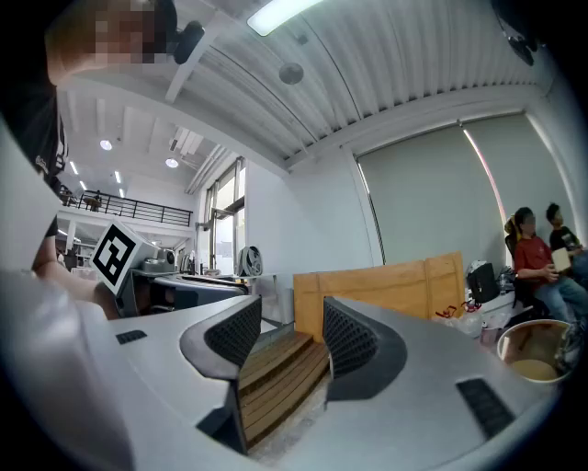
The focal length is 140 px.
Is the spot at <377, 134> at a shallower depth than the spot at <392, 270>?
No
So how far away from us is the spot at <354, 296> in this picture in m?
1.41 m
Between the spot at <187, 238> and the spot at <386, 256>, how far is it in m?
7.56 m
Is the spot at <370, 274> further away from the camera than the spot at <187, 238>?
No
